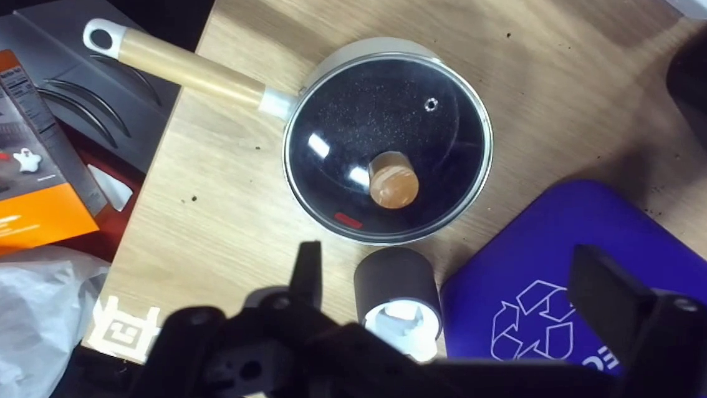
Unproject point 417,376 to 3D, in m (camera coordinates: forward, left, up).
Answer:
(0.081, -0.011, -0.032)

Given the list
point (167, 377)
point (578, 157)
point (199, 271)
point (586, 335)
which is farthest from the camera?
point (199, 271)

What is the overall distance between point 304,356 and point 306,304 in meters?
0.019

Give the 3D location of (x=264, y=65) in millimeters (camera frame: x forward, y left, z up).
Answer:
(414, 80, 120)

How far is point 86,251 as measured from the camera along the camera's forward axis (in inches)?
28.76

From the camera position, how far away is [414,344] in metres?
0.492

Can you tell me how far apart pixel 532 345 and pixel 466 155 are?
0.163 metres

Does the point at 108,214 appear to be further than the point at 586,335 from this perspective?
Yes

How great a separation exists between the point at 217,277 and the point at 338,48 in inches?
11.88

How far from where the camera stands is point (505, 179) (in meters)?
0.478

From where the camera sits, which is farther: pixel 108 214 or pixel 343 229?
pixel 108 214

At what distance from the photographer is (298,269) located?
0.443 feet

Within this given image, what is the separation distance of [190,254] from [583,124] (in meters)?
0.440

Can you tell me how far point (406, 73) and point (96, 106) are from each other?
0.666 meters

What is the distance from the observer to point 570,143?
0.457 metres

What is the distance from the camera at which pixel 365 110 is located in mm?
349

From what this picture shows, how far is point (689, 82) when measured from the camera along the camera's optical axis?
0.386m

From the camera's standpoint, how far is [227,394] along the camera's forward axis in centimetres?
11.2

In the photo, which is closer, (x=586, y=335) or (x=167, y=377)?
(x=167, y=377)

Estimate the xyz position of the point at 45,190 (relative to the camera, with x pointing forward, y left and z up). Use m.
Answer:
(0.645, 0.427, 0.012)

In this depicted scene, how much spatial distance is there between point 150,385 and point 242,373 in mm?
31

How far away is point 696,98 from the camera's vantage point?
383 mm

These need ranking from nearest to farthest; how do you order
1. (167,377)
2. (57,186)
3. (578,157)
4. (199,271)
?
(167,377) → (578,157) → (199,271) → (57,186)
